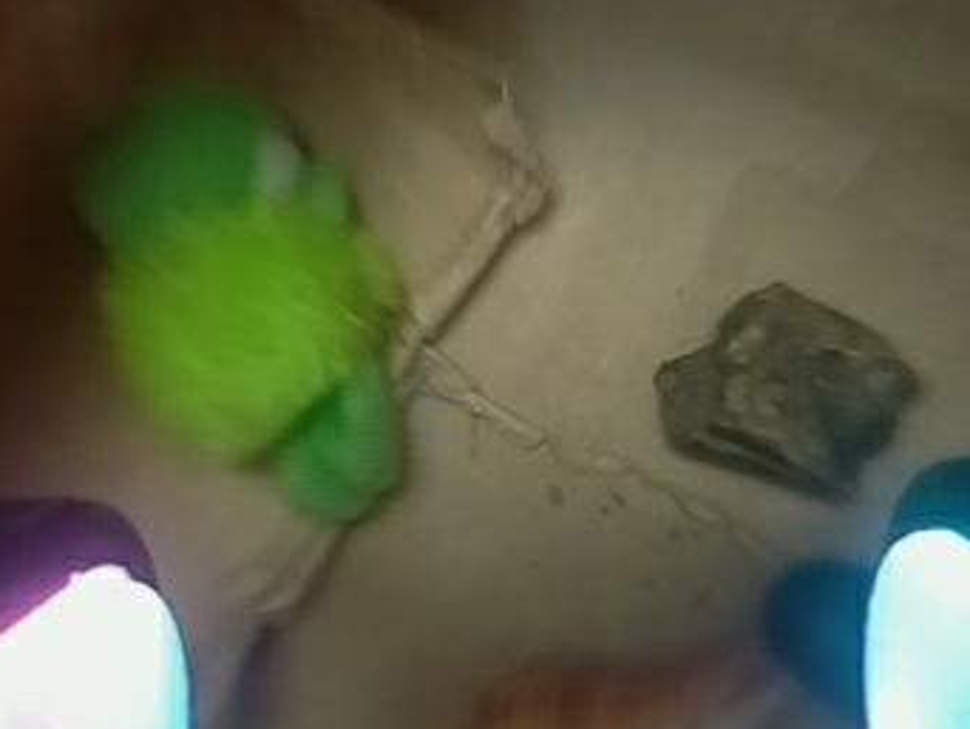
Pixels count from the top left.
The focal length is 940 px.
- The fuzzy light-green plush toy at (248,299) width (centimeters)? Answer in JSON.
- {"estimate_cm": 4.3}
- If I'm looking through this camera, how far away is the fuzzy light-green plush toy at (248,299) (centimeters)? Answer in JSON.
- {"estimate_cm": 13.7}
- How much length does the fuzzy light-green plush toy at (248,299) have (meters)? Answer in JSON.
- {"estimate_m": 0.068}
